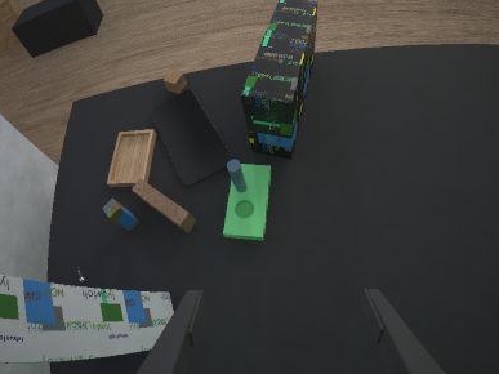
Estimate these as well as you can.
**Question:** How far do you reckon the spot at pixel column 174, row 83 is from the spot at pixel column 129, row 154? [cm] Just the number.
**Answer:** 13.0

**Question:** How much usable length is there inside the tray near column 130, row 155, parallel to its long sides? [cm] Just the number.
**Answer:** 7.7

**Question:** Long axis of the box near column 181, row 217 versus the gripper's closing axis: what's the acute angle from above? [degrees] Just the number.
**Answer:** 32

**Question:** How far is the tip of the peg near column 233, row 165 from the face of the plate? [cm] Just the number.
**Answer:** 5.9

